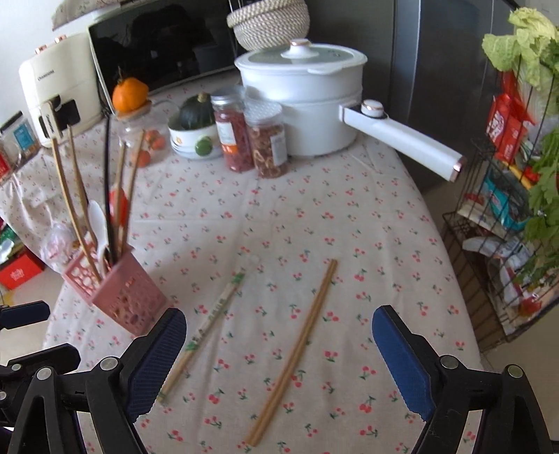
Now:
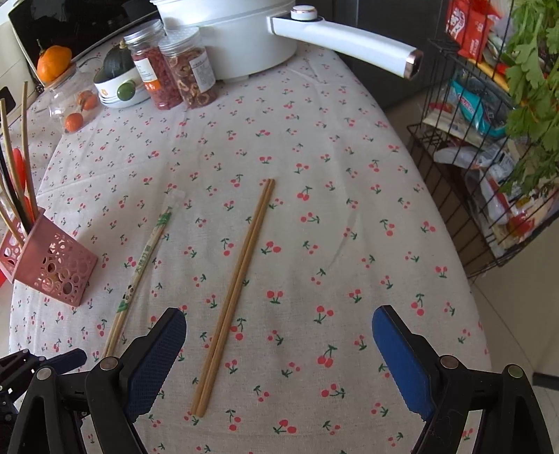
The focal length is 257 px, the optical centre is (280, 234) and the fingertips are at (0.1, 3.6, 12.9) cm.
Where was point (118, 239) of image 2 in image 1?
[189, 286]
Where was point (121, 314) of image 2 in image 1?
[188, 353]
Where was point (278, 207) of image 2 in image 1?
[338, 284]
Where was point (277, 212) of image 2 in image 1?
[338, 288]
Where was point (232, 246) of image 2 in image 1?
[299, 311]
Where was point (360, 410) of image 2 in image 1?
[387, 447]
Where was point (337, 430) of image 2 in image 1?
out of view
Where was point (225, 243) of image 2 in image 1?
[293, 308]
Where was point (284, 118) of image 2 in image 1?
[345, 204]
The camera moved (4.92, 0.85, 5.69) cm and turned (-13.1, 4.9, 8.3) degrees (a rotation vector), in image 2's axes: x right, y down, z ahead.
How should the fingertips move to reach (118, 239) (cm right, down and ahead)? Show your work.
Same point in image 1: (189, 286)
Lens distortion: too large to triangulate
Estimated depth ~ 25.7 cm
Right of the camera ~ -19.0 cm
Down from the camera ~ 0.5 cm
Offset = (right, down, depth) - fingertips = (-19.0, 0.5, 25.7) - (0.1, 3.6, 12.9) = (-19.1, -3.1, 12.8) cm
Between the fingers? no
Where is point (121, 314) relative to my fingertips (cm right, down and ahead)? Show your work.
Same point in image 1: (188, 353)
Lens distortion: too large to triangulate
Estimated depth ~ 21.3 cm
Right of the camera ~ -16.0 cm
Down from the camera ~ 8.0 cm
Offset = (right, down, depth) - fingertips = (-16.0, 8.0, 21.3) - (0.1, 3.6, 12.9) = (-16.1, 4.4, 8.4) cm
Between the fingers? no
